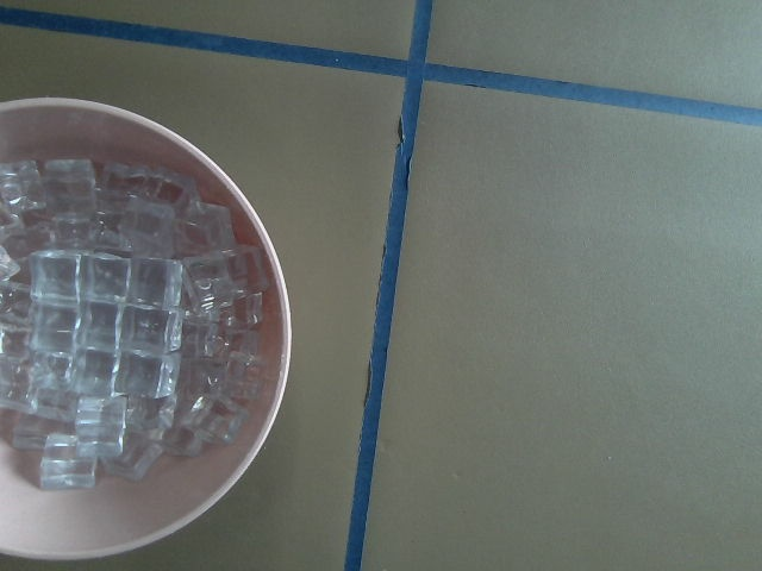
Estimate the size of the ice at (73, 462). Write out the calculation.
Physical size ≈ 2.6 cm
Edge pixels: (42, 460), (95, 464)
Size in the image = sqrt((95 - 42)^2 + (464 - 460)^2) = 53 px
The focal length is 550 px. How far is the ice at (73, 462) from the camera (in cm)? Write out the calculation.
Depth = focal length * physical size / size in the image = 550 * 2.6 / 53 = 27.0 cm
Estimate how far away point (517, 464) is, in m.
0.34
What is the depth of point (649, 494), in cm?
34.8
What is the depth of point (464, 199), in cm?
33.5
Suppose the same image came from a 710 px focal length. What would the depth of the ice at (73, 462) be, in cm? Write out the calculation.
Depth = focal length * physical size / size in the image = 710 * 2.6 / 53 = 34.8 cm
